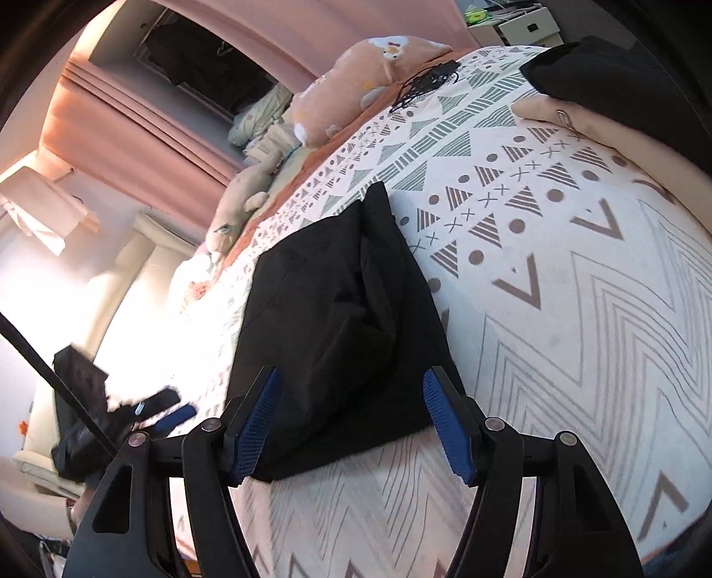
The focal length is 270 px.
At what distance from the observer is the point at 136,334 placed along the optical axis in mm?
1163

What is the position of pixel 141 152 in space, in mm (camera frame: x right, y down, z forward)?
(-1315, -932, 1192)

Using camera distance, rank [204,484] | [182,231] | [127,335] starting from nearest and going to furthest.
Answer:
[204,484] → [127,335] → [182,231]

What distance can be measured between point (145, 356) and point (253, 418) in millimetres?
1495

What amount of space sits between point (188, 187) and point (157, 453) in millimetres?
1851

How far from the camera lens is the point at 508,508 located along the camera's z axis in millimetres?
45

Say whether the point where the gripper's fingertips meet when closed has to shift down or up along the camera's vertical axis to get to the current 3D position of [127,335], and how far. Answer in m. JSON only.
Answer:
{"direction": "down", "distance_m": 0.138}

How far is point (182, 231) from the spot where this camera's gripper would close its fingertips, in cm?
202.6

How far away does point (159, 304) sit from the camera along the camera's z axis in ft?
4.46

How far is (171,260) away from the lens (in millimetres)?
1595

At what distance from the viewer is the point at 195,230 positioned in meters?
1.68

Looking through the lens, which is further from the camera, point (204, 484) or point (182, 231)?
point (182, 231)

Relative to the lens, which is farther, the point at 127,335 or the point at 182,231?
the point at 182,231

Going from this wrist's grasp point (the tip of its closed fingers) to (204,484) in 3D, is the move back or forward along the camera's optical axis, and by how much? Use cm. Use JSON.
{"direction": "back", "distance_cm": 7.7}

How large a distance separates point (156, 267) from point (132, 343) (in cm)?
57.0

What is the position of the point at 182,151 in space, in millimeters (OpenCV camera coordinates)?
(-1015, -896, 1270)

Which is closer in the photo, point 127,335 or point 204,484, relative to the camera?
point 204,484

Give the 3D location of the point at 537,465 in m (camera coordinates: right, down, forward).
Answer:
(0.057, 0.051, 0.062)

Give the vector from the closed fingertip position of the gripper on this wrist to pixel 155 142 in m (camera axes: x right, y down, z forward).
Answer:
(-1.195, -0.999, 1.048)

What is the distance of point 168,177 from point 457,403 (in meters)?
1.93

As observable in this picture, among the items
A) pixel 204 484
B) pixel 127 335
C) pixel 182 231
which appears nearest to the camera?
pixel 204 484

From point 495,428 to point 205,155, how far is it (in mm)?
1786

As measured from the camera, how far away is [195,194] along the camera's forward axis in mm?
1489

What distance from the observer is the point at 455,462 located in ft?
0.24

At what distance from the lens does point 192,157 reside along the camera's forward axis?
131.3 centimetres

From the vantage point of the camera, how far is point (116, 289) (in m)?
1.19
